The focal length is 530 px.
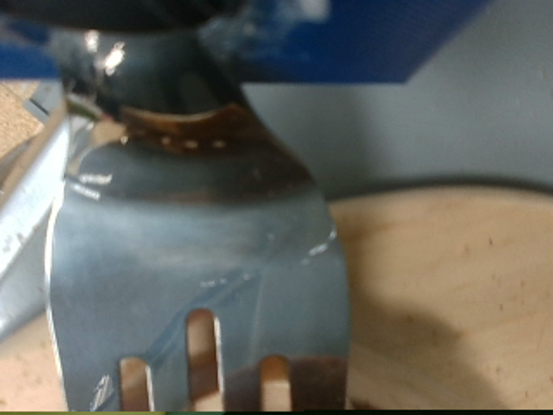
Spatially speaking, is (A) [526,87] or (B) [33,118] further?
(B) [33,118]

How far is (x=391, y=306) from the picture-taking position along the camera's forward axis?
11.5 centimetres

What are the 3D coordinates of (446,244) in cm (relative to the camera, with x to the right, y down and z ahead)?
(3.4, 0.8, 11.2)

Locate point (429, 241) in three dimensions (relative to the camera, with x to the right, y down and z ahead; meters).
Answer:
(0.030, 0.008, 0.111)

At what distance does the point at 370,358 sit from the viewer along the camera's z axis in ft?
0.362

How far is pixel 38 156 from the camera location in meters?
0.123

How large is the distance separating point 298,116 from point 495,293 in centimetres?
5.8

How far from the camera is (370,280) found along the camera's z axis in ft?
0.371

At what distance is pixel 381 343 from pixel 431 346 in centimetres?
1.2

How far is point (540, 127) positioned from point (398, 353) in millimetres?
61

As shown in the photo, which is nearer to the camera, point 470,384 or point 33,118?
point 470,384

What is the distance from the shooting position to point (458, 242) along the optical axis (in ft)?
0.367

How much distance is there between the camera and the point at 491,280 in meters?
0.115

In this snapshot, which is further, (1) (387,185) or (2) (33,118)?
(2) (33,118)

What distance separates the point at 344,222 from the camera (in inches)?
4.34

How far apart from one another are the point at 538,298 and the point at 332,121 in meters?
0.060

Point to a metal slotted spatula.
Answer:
(190, 242)

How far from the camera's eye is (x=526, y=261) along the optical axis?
0.114m
